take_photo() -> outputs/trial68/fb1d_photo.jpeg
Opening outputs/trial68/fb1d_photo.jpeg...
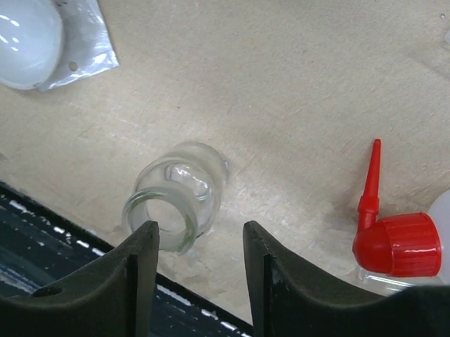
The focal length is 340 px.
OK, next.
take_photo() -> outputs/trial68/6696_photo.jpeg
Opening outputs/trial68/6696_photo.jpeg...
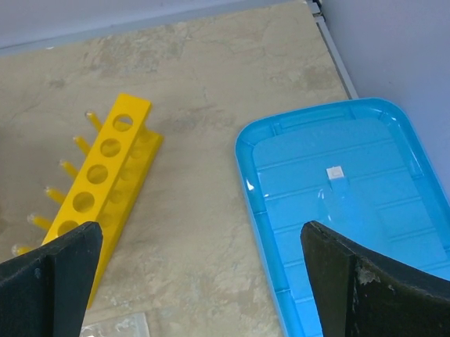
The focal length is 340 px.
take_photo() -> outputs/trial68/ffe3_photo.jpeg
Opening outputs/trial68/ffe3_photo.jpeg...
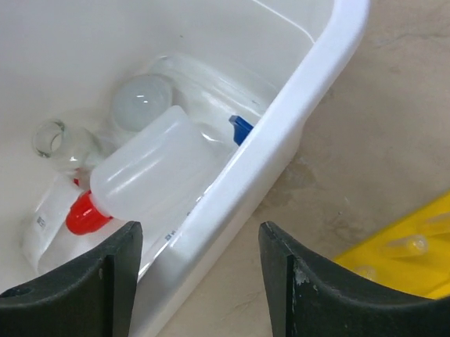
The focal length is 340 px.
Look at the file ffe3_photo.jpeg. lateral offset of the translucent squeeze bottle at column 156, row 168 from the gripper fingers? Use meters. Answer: Left 0.039 m
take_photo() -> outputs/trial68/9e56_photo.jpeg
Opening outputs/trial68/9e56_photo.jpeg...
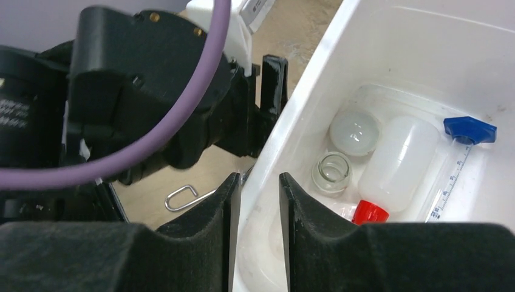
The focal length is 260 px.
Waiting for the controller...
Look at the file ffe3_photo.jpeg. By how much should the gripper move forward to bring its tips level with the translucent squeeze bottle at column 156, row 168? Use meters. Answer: 0.113 m
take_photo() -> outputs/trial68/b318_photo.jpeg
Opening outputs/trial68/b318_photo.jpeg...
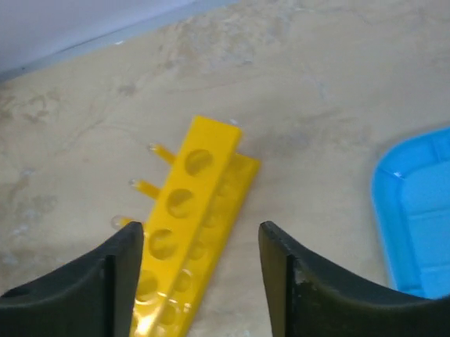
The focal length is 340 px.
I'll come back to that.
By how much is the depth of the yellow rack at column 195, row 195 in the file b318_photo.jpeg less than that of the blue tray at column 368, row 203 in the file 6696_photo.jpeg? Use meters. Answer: 0.178 m
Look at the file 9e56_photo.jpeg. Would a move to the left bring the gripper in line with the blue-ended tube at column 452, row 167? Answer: No
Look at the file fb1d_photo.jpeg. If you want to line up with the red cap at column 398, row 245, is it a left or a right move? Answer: Right
